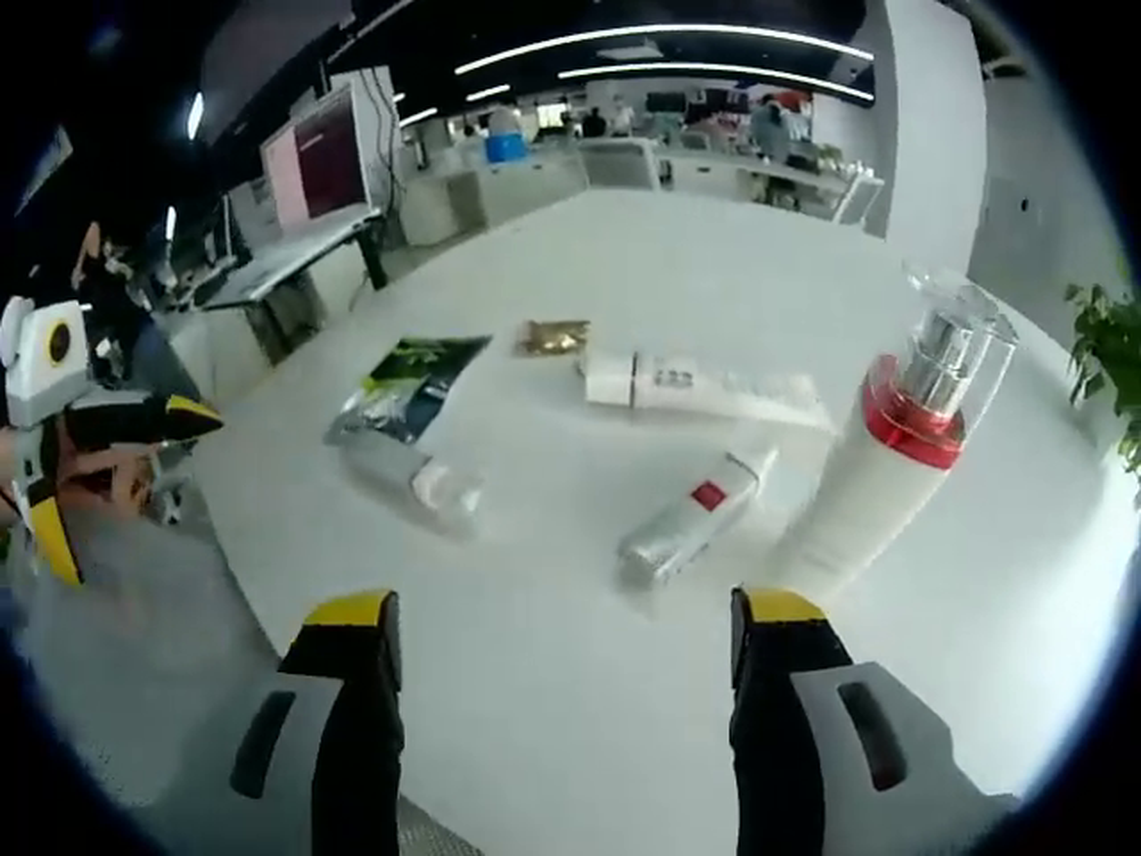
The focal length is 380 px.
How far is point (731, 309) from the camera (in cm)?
37.4
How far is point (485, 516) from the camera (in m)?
0.225
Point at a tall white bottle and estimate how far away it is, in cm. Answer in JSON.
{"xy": [885, 437], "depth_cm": 8.0}
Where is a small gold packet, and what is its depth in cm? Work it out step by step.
Pixel: (544, 337)
Edge pixels: (521, 338), (585, 338)
Apparent size = 585 - 521 = 64 px
True size: about 6.4 cm
Distance from the camera = focal length * true size / apparent size = 380 * 6.4 / 64 = 38.0 cm
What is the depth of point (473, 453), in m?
0.264
